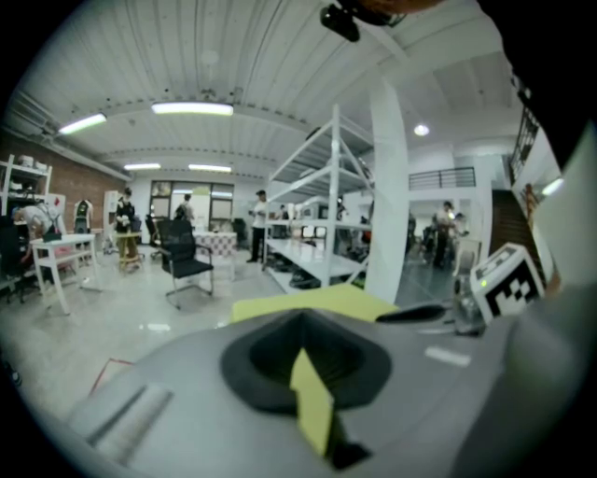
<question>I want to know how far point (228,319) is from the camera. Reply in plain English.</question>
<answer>1.225 metres or so.</answer>
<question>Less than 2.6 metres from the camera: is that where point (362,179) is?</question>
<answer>Yes.</answer>
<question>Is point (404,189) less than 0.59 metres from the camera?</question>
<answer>No.</answer>
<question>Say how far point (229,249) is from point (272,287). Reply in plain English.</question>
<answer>It comes to 0.872 metres.</answer>
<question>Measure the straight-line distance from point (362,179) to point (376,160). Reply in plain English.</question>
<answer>Just about 0.229 metres.</answer>
